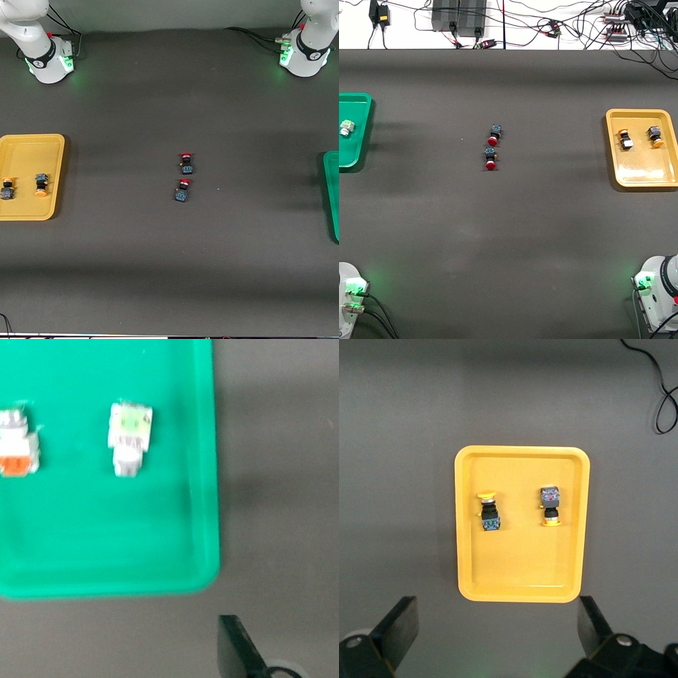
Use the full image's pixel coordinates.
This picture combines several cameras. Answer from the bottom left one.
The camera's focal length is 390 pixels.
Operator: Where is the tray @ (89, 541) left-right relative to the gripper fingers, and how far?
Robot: 0.037 meters left
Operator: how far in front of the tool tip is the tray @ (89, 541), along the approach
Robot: 0.269 meters
